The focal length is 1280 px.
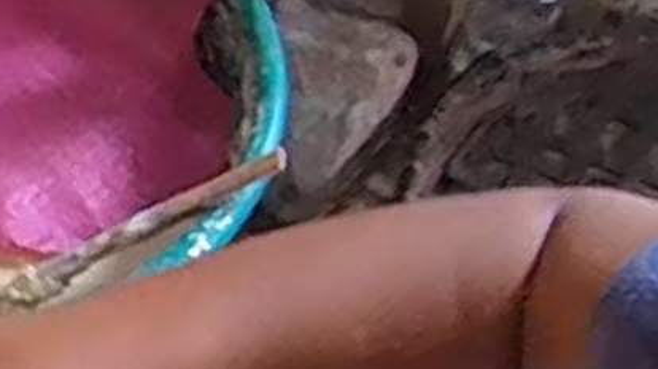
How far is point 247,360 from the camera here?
0.41 metres

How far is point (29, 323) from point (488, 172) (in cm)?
63.1

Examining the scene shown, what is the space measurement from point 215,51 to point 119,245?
6.84 inches

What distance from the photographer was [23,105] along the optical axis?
833 millimetres

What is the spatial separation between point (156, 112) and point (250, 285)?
0.44 meters

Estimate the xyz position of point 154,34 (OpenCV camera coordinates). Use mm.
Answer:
(-118, -102, 861)

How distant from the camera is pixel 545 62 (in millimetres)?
1006

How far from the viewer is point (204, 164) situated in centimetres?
83.0

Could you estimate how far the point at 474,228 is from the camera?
455mm

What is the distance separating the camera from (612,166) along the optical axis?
1.04 metres

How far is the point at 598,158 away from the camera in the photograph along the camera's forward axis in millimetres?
1027

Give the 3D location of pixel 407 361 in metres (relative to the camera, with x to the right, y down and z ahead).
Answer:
(0.026, 0.059, 0.437)

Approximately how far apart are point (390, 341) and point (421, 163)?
1.535 feet

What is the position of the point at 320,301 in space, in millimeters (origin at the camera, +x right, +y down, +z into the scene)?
(-3, 38, 424)

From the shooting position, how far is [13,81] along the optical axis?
2.765ft

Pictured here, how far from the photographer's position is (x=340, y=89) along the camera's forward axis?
2.860 ft
